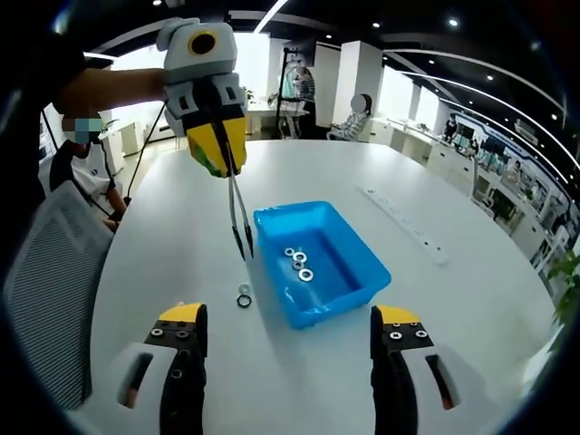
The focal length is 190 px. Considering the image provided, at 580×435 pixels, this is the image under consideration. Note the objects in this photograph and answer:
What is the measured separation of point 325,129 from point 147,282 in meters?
2.415

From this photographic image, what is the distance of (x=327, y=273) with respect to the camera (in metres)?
0.250

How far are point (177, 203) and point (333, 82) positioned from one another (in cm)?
453.4

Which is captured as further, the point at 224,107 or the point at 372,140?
the point at 372,140

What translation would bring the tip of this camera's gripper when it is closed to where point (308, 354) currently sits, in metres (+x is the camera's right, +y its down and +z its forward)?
(0.014, 0.076, 0.037)

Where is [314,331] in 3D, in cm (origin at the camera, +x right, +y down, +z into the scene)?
(2.6, 12.2, 18.6)

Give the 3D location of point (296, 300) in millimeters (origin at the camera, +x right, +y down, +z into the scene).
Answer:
(6, 94, 214)

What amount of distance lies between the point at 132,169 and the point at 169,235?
313.6 cm

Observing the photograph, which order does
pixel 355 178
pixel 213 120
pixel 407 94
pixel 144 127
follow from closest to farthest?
pixel 213 120, pixel 355 178, pixel 144 127, pixel 407 94

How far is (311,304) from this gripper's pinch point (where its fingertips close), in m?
0.095

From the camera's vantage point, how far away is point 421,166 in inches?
31.03

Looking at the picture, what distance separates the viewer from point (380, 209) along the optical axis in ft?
1.308

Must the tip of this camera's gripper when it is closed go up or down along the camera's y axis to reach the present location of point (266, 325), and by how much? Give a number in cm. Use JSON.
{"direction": "down", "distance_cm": 5.3}

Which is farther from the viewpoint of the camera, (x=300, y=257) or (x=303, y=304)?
(x=300, y=257)

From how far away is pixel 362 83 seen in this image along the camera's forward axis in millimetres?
3114

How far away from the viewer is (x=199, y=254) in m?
0.256

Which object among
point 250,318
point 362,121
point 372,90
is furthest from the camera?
point 372,90

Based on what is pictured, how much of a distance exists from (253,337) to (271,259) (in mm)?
92

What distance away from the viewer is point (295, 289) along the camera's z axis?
0.227m

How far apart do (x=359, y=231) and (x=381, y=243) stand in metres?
0.046

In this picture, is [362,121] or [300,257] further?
[362,121]

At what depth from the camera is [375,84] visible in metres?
3.209

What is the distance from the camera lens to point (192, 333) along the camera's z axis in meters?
0.096

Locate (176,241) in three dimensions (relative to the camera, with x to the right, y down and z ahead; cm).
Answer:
(-18.7, 3.3, 26.9)

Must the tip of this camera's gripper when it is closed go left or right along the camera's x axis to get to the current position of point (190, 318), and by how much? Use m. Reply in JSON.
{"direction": "left", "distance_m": 0.077}

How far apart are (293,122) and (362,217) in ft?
7.007

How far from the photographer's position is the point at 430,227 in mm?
365
